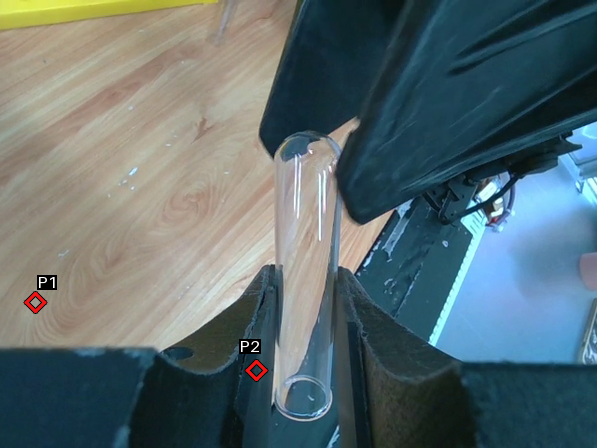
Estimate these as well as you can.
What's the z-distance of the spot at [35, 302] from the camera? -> roughly 0.266 metres
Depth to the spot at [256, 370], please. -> roughly 0.079 metres
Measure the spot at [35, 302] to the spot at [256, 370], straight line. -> roughly 0.249 metres
